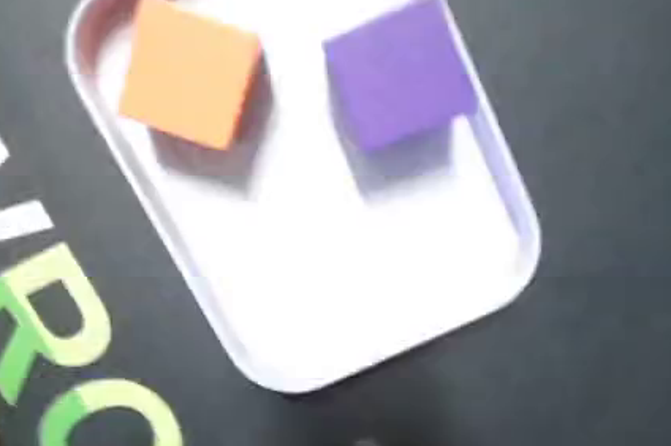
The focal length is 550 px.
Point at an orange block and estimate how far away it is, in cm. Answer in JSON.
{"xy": [190, 73], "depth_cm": 10.7}
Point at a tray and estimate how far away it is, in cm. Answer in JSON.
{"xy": [347, 264], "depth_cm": 14.0}
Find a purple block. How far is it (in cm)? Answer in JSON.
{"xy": [402, 73], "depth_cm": 10.4}
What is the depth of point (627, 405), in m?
0.152
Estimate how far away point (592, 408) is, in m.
0.152
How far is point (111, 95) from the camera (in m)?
0.131
